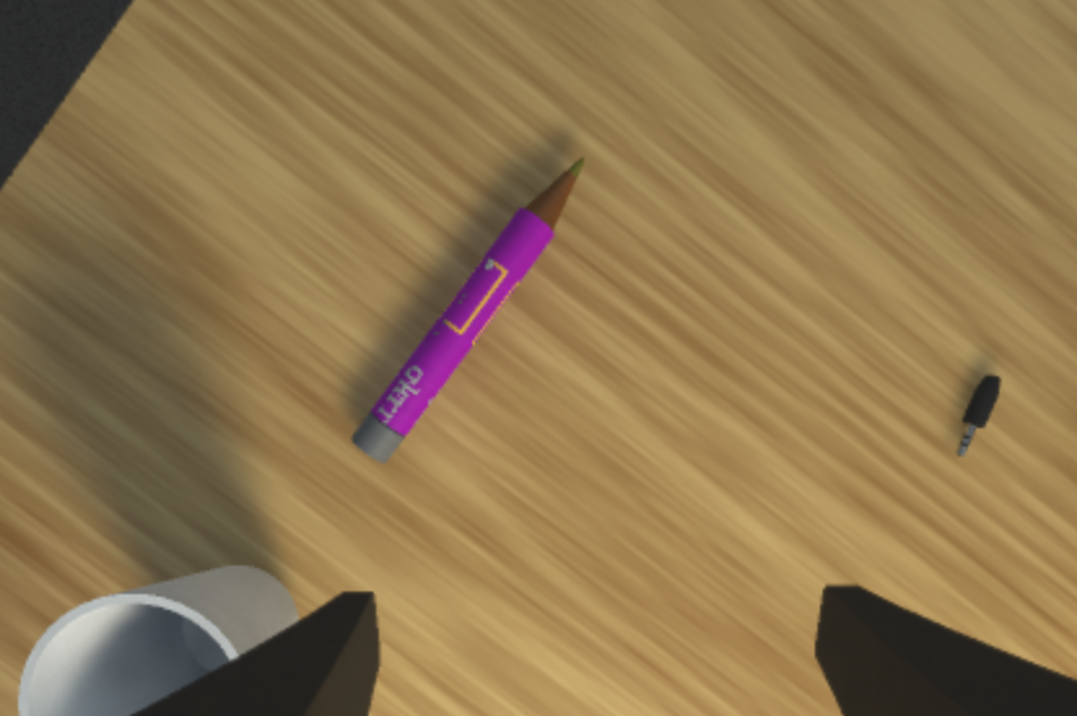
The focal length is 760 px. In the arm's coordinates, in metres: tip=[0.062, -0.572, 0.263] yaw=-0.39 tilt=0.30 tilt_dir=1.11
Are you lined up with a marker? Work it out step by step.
Marker: pixel (463, 320)
Spot straight below the gripper: (547, 494)
Offset right in the image: about -0.034 m
Offset up in the image: about 0.072 m
Image right, in the arm's axes = (cos(yaw), sin(yaw)) = (cos(-0.39), sin(-0.39)) = (0.925, -0.380)
Image up, in the arm's axes = (-sin(yaw), cos(yaw)) = (0.380, 0.925)
Move = offset right * image right + offset up * image up = -0.034 * (0.925, -0.380) + 0.072 * (0.380, 0.925) = (-0.004, 0.080) m
New position = tip + move = (0.062, -0.572) + (-0.004, 0.080) = (0.058, -0.492) m
Distance to move = sqrt((-0.004)^2 + 0.080^2) = 0.080 m
Lined up (within 0.02 m)? 0.080 >= 0.02, so no
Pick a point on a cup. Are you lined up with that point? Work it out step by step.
Cup: pixel (141, 649)
Spot straight below the gripper: (547, 494)
Offset right in the image: about -0.159 m
Offset up in the image: about -0.055 m
Image right, in the arm's axes = (cos(yaw), sin(yaw)) = (cos(-0.39), sin(-0.39)) = (0.925, -0.380)
Image up, in the arm's axes = (-sin(yaw), cos(yaw)) = (0.380, 0.925)
Move = offset right * image right + offset up * image up = -0.159 * (0.925, -0.380) + (-0.055) * (0.380, 0.925) = (-0.168, 0.010) m
New position = tip + move = (0.062, -0.572) + (-0.168, 0.010) = (-0.106, -0.562) m
Distance to move = sqrt((-0.168)^2 + 0.010^2) = 0.168 m
Lined up (within 0.02 m)? 0.168 >= 0.02, so no
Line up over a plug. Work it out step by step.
Plug: pixel (979, 408)
Spot straight below the gripper: (547, 494)
Offset right in the image: about 0.179 m
Offset up in the image: about 0.033 m
Image right, in the arm's axes = (cos(yaw), sin(yaw)) = (cos(-0.39), sin(-0.39)) = (0.925, -0.380)
Image up, in the arm's axes = (-sin(yaw), cos(yaw)) = (0.380, 0.925)
Move = offset right * image right + offset up * image up = 0.179 * (0.925, -0.380) + 0.033 * (0.380, 0.925) = (0.178, -0.037) m
New position = tip + move = (0.062, -0.572) + (0.178, -0.037) = (0.240, -0.609) m
Distance to move = sqrt(0.178^2 + (-0.037)^2) = 0.182 m
Lined up before the move (within 0.02 m)? 0.182 >= 0.02, so no
